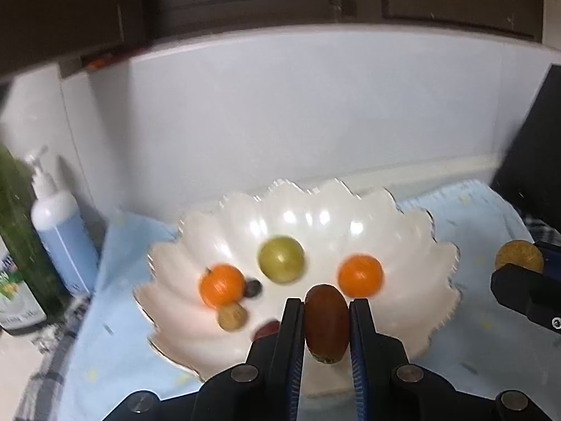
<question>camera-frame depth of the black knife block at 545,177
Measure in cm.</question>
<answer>39.6 centimeters</answer>
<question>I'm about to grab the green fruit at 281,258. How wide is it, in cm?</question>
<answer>4.6 centimeters</answer>
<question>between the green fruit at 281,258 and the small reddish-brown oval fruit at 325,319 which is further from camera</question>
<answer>The green fruit</answer>
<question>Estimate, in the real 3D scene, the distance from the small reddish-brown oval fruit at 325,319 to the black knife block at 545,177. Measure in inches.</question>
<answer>16.5 inches</answer>
